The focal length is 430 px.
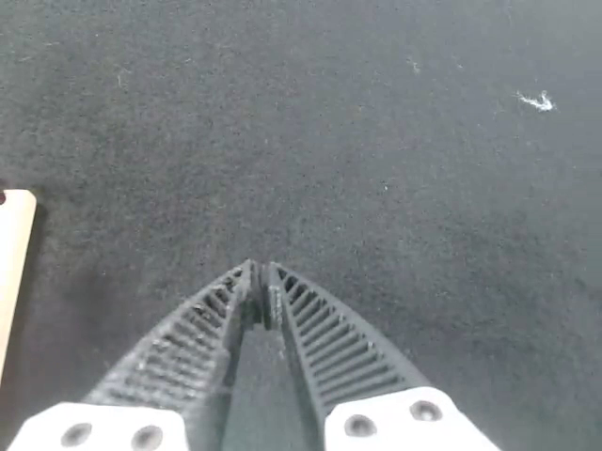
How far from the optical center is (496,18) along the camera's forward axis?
0.889ft

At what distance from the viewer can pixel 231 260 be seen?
185 mm

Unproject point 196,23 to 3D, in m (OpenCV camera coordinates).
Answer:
(-0.058, -0.115, 0.251)

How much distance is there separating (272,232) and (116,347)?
0.256 ft

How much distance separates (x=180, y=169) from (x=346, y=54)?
0.119m

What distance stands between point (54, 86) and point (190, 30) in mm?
80

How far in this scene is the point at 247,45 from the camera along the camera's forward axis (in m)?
0.246

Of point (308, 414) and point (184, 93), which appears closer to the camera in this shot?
point (308, 414)

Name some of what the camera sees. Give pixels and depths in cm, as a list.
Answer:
- tray [14,264]: 17.3 cm

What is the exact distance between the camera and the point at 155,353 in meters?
0.092

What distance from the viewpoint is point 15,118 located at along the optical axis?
212 millimetres

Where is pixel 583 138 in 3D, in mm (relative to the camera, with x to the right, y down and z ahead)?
(156, -43, 232)

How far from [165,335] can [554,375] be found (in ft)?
0.523

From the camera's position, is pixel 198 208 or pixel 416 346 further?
pixel 198 208

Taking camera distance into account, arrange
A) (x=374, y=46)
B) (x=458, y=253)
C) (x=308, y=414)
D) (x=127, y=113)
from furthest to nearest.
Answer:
(x=374, y=46) > (x=127, y=113) > (x=458, y=253) > (x=308, y=414)

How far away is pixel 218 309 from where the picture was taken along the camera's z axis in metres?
0.111

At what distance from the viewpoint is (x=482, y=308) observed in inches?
7.26

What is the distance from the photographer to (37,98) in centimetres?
21.8
